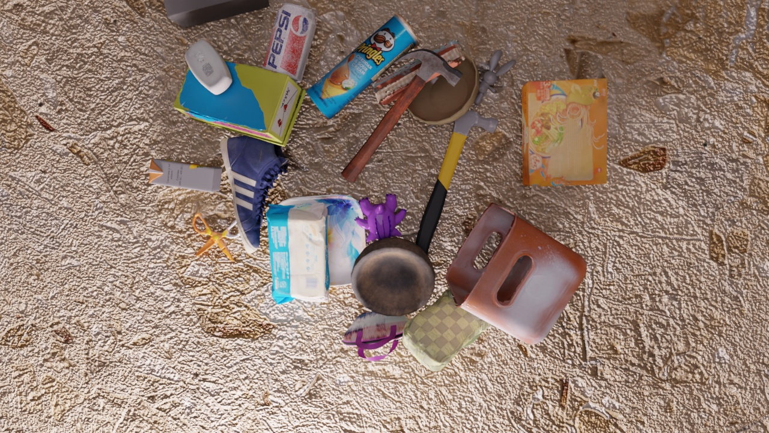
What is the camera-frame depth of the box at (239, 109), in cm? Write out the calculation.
Edges: (184, 79), (297, 114)
Real span across the line of sight ~ 22.4 cm
Apparent span = sqrt((297 - 184)**2 + (114 - 79)**2) = 118 px
Focal length ~ 550 px
Depth = focal length * real span / apparent span = 550 * 22.4 / 118 = 104.4 cm
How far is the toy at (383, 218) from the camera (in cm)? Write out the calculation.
Edges: (355, 218), (404, 218)
Real span across the line of sight ~ 9.6 cm
Apparent span = 404 - 355 = 49 px
Depth = focal length * real span / apparent span = 550 * 9.6 / 49 = 107.8 cm
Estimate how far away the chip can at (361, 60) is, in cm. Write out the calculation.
Edges: (316, 105), (409, 25)
Real span across the line of sight ~ 23.7 cm
Apparent span = sqrt((409 - 316)**2 + (105 - 25)**2) = 123 px
Depth = focal length * real span / apparent span = 550 * 23.7 / 123 = 106.0 cm
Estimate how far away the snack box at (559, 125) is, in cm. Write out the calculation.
Edges: (564, 80), (564, 185)
Real span across the line of sight ~ 20.0 cm
Apparent span = 185 - 80 = 105 px
Depth = focal length * real span / apparent span = 550 * 20.0 / 105 = 104.8 cm
